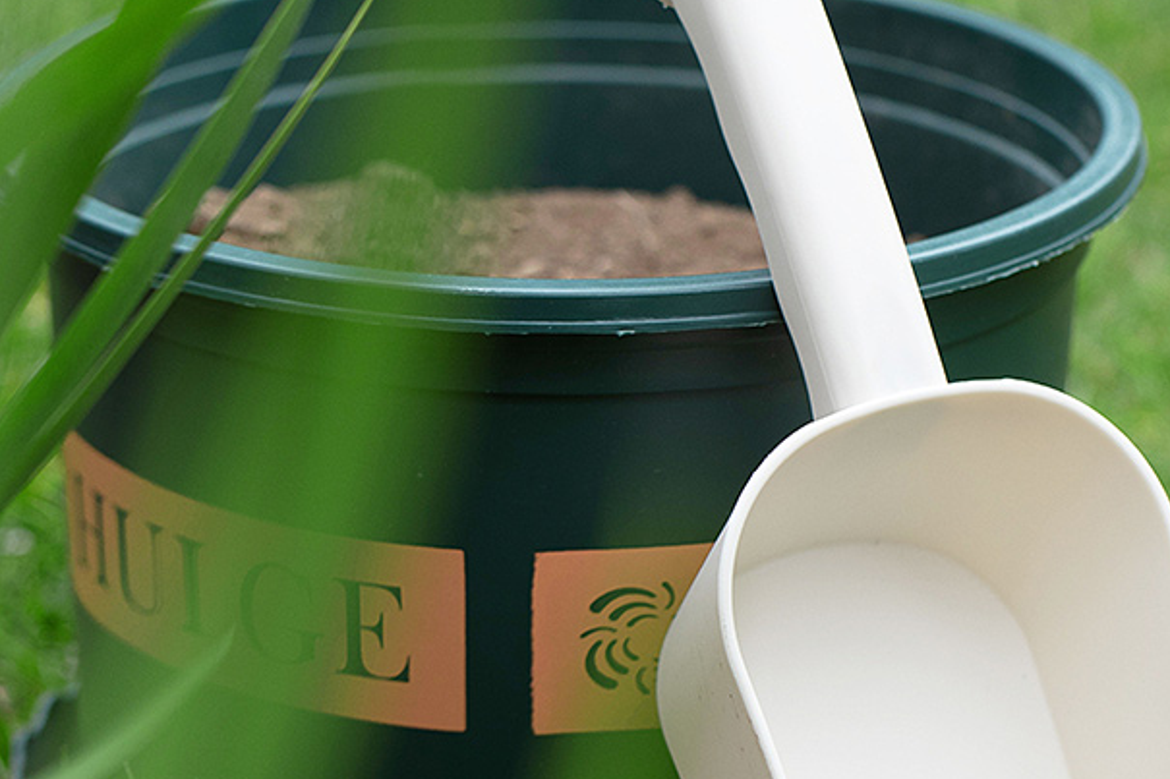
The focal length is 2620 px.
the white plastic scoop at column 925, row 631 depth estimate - 56.0 centimetres
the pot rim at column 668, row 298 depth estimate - 49.7 centimetres
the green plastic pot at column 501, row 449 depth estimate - 51.2 centimetres
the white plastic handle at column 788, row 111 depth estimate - 51.0 centimetres
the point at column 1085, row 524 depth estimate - 54.7 centimetres
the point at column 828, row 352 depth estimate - 50.1 centimetres
